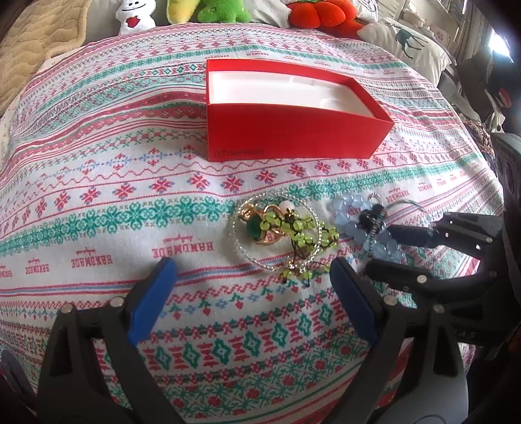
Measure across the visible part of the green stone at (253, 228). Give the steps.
True span ≈ 1.6 cm
Edges: (253, 215), (253, 239)
Span in pixels = 239 - 215 = 24 px
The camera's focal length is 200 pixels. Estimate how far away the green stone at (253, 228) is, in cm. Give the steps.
Distance = focal length * true span / span in pixels = 200 * 1.6 / 24 = 13.3 cm
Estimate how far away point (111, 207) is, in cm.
11.1
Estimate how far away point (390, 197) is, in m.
0.171
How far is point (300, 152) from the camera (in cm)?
17.3
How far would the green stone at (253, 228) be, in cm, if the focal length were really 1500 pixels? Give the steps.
Distance = focal length * true span / span in pixels = 1500 * 1.6 / 24 = 100.0 cm
